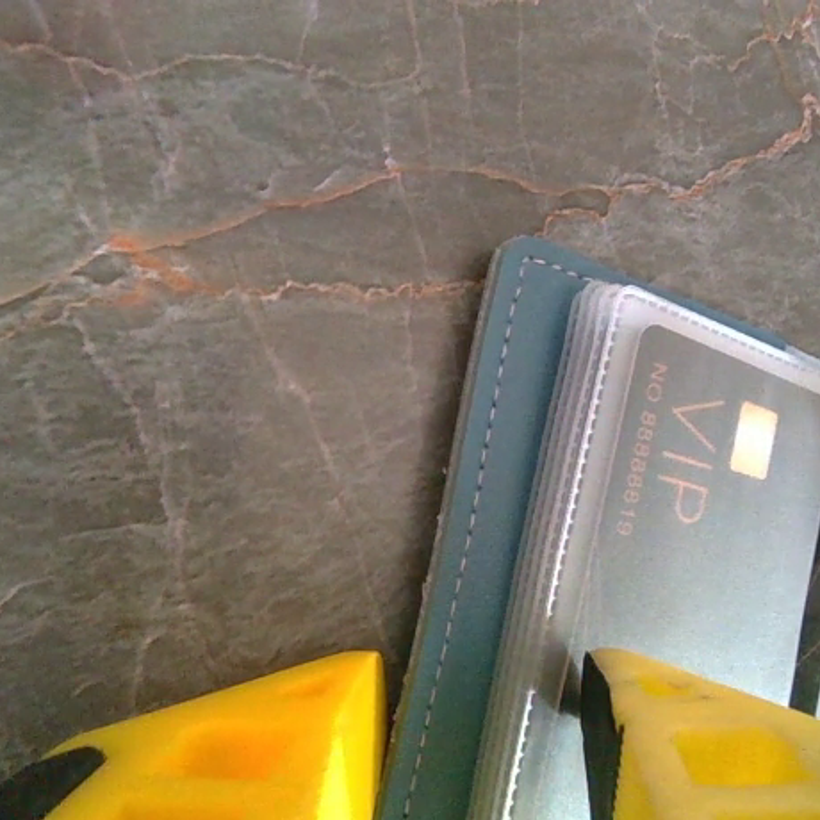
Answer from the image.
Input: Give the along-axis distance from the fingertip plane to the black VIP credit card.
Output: About 0.7 inches.
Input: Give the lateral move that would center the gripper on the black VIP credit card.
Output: Close to 1.4 inches right.
